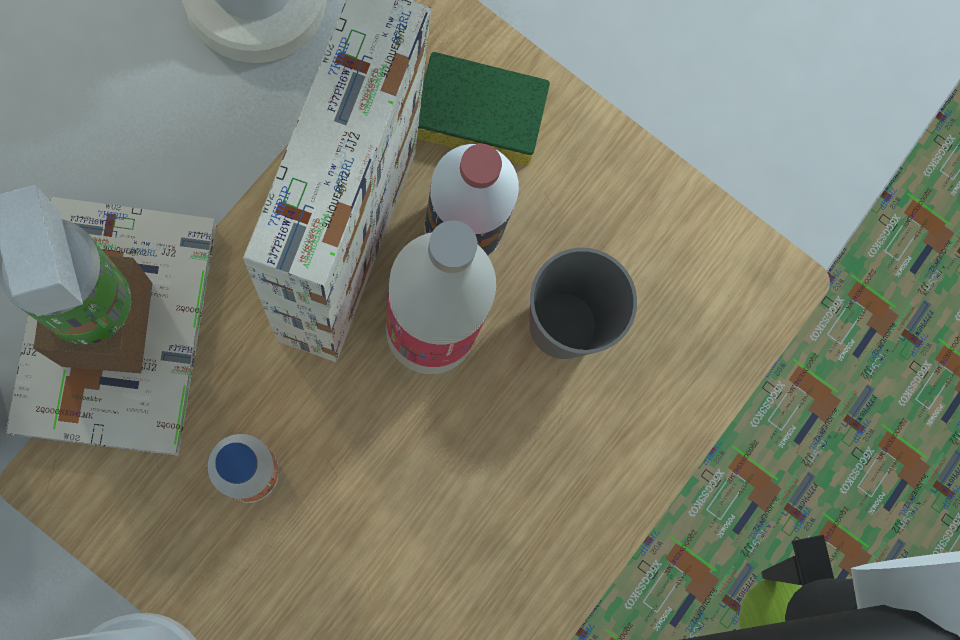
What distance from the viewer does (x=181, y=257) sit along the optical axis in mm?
1066

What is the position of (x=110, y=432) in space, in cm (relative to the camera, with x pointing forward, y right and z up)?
(103.5, -29.8, -9.1)

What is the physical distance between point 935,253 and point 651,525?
3.672 feet

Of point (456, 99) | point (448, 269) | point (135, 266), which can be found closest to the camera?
point (448, 269)

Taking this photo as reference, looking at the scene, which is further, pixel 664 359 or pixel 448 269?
pixel 664 359

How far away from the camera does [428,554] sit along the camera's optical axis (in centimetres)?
105.6

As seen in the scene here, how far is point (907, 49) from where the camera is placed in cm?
117.8

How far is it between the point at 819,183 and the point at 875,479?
0.907 metres

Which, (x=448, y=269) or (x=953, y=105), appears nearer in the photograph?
(x=448, y=269)

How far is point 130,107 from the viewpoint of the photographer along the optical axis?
1.106 meters

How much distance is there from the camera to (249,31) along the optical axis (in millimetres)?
1091

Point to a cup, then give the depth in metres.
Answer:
[581,303], 1.103 metres

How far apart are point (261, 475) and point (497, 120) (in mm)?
361

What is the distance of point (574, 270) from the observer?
1046mm

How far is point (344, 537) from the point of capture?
105.3cm

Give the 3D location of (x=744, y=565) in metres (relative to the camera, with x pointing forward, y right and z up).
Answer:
(1.885, 0.389, -0.361)

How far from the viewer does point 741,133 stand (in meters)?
1.149

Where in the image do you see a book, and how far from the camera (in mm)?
[168, 349], 1051 mm

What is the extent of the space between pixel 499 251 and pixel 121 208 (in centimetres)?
32.0
